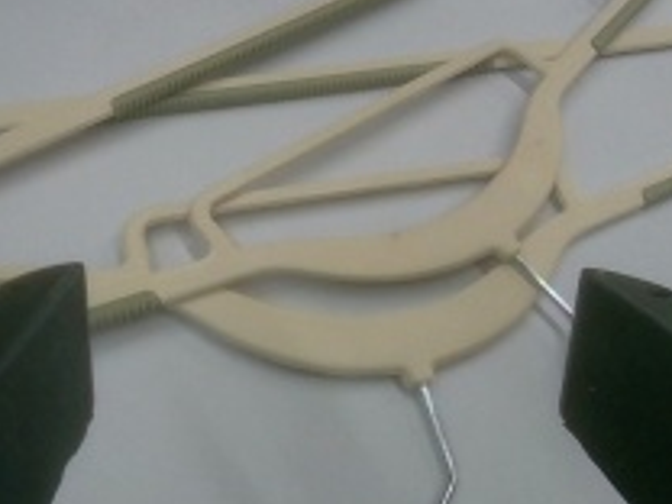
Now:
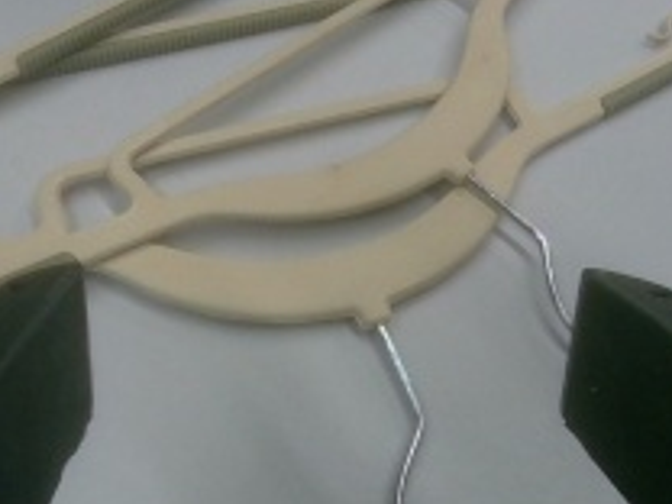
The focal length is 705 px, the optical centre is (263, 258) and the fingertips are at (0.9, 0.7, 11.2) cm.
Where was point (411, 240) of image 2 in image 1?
[458, 309]
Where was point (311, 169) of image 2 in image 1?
[372, 233]
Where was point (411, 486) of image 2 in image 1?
out of view
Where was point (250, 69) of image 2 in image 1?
[324, 131]
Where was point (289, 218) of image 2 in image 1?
[349, 277]
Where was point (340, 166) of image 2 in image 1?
[399, 233]
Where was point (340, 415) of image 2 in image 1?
[382, 465]
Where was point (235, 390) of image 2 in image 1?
[288, 433]
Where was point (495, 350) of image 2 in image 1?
[525, 419]
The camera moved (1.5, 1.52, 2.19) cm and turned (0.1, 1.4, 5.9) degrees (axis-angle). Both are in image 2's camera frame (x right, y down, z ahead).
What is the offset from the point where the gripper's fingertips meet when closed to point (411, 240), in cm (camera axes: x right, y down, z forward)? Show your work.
Same point in image 1: (458, 309)
Lens distortion: small
Without the rotation = (458, 309) rotated by (-0.1, -1.4, -5.9) degrees = (444, 291)
Parallax in y = 291 - 240 = 51 px
Pixels from centre = 291 - 258 = 33 px
Depth = (focal length · move down - pixels from centre · move ahead) / parallax = (705 · 1.52 - 33 · 2.19) / 51 = (1071.6 - 72.27) / 51 = 999.33 / 51 = 19.6 cm
Right of the camera = (x - centre x) · depth / focal length = (411 - 263) · 19.6 / 705 = 4.1 cm
Down from the camera = (y - centre y) · depth / focal length = (240 - 258) · 19.6 / 705 = -0.5 cm
From the fingertips = (right, down, depth) - fingertips = (4.1, -0.5, 19.6) - (0.9, 0.7, 11.2) = (3.2, -1.2, 8.4) cm
Between the fingers? no
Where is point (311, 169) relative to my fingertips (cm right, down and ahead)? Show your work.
Same point in image 1: (372, 233)
Lens distortion: small
Without the rotation = (372, 233) rotated by (-0.1, -1.4, -5.9) degrees = (351, 224)
Parallax in y = 224 - 169 = 55 px
Pixels from centre = 224 - 258 = -34 px
Depth = (focal length · move down - pixels from centre · move ahead) / parallax = (705 · 1.52 - (-34) · 2.19) / 55 = (1071.6 - (-74.46)) / 55 = 1146.06 / 55 = 20.8 cm
Right of the camera = (x - centre x) · depth / focal length = (311 - 263) · 20.8 / 705 = 1.4 cm
Down from the camera = (y - centre y) · depth / focal length = (169 - 258) · 20.8 / 705 = -2.6 cm
From the fingertips = (right, down, depth) - fingertips = (1.4, -2.6, 20.8) - (0.9, 0.7, 11.2) = (0.5, -3.3, 9.6) cm
Between the fingers? no
